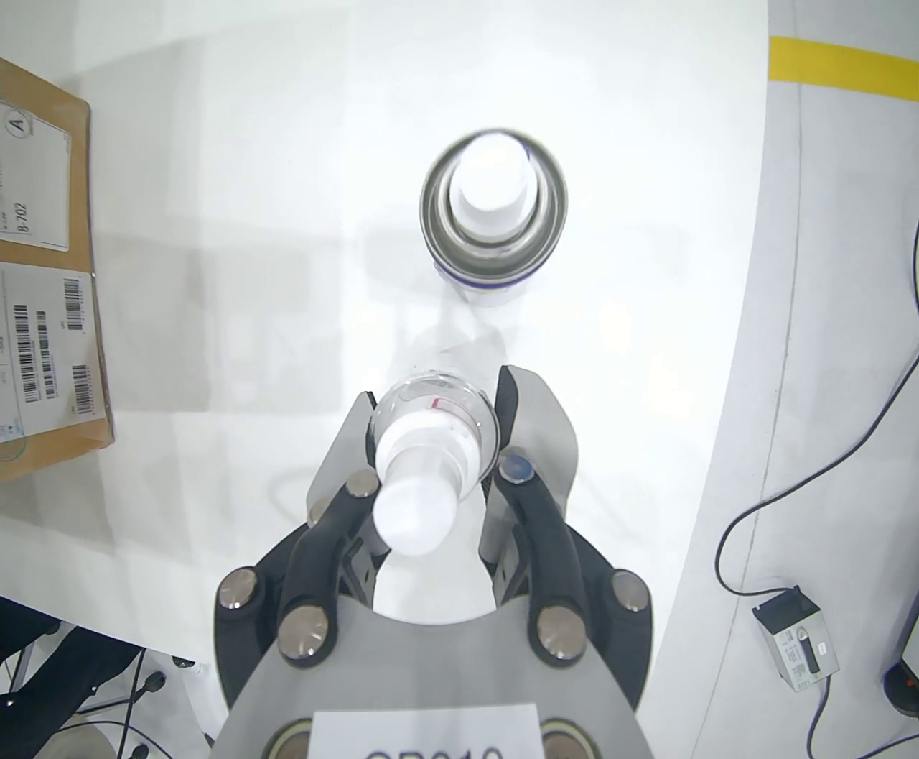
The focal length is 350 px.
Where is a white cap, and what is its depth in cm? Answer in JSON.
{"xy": [492, 182], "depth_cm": 8.1}
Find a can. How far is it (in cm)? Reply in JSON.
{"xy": [483, 269], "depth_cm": 10.7}
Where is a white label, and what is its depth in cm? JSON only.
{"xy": [477, 731], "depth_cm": 4.6}
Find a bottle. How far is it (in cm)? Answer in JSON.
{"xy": [435, 428], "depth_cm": 8.6}
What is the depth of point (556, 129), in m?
0.17
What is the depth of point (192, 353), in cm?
22.2
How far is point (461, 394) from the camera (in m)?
0.10
